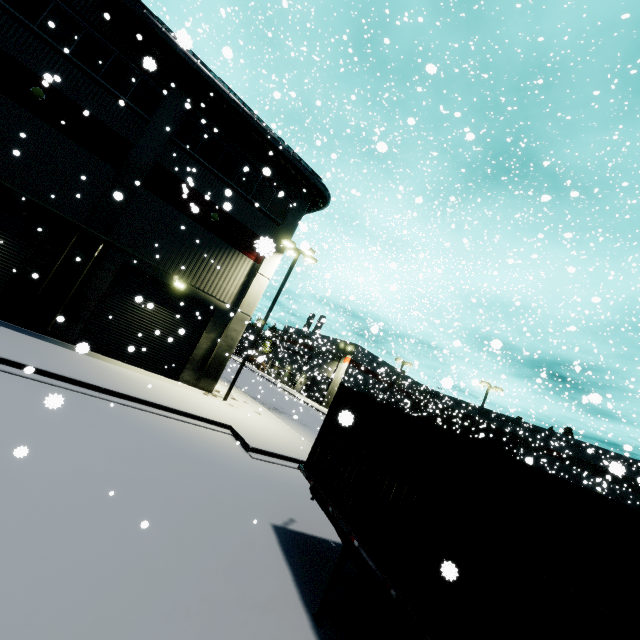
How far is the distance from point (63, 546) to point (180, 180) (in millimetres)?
15994

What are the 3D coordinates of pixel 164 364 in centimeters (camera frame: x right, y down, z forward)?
(-829, 237, 1706)

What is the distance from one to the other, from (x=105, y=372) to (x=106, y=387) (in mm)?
2173

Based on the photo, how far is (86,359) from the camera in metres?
13.0

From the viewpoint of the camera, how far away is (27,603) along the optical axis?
3.44 m

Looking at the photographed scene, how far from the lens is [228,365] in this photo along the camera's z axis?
46125 mm

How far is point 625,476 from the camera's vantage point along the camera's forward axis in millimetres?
38812

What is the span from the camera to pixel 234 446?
38.8 ft

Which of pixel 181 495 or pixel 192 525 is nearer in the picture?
pixel 192 525

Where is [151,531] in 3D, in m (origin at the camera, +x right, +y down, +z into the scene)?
(-2.84, 3.57, 5.40)

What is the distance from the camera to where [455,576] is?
340 centimetres

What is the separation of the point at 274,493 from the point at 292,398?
33.0 metres

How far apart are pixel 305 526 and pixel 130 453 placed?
470 cm

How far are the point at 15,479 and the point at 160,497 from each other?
2.38m

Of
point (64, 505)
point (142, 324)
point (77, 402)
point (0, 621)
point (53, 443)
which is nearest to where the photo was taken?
point (0, 621)

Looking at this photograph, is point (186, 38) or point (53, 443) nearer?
point (186, 38)

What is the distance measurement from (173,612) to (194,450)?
5.91m

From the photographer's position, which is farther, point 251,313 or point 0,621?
point 251,313

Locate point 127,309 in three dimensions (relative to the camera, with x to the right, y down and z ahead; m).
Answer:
(-9.51, -0.52, 15.80)

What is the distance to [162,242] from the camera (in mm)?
16047

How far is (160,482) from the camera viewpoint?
705 centimetres

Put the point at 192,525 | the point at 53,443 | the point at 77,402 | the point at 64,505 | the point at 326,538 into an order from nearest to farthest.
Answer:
the point at 64,505 → the point at 192,525 → the point at 53,443 → the point at 326,538 → the point at 77,402

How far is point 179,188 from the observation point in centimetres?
1620
